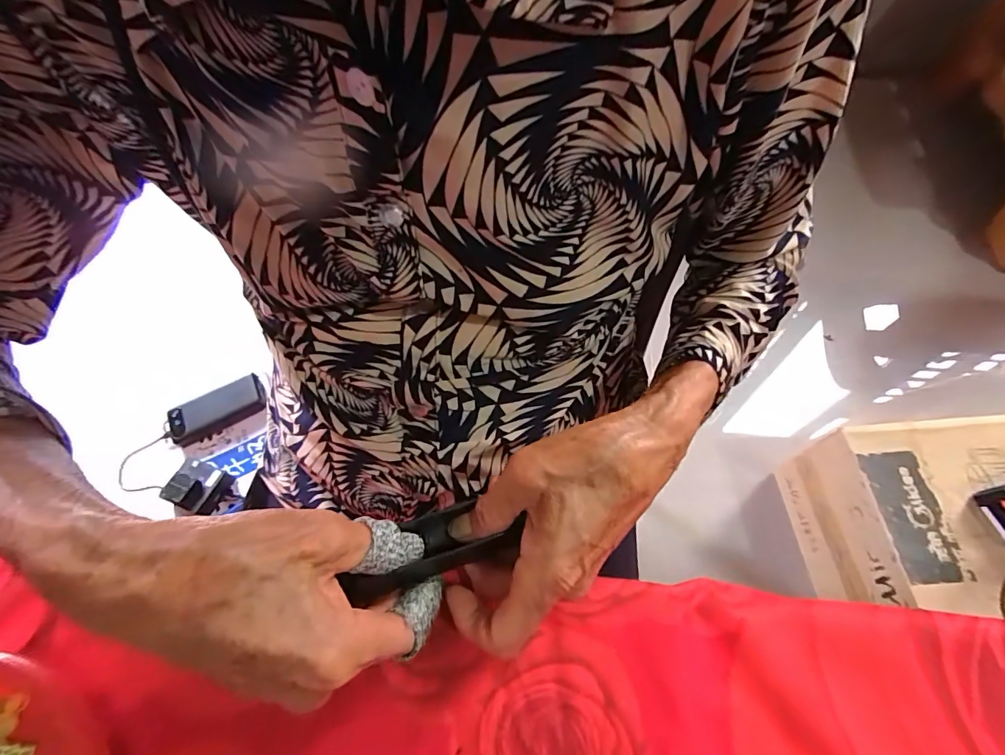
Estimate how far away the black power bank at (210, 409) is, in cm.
76.6
